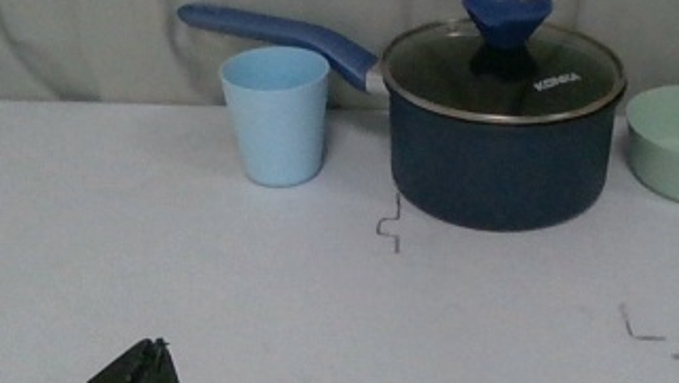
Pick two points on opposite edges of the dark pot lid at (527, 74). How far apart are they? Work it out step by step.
True span ≈ 16.6 cm
Endpoints: (381, 64), (624, 81)
Apparent span = √((624 − 381)² + (81 − 64)²) = 244 px
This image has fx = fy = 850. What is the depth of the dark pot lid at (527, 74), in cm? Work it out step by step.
Distance = focal length × true span / apparent span = 850 × 16.6 / 244 = 57.8 cm
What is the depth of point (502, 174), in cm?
55.1
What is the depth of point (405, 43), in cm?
61.4
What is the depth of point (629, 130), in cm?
64.0
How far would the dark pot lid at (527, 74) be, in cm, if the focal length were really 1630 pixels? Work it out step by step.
Distance = focal length × true span / apparent span = 1630 × 16.6 / 244 = 110.9 cm
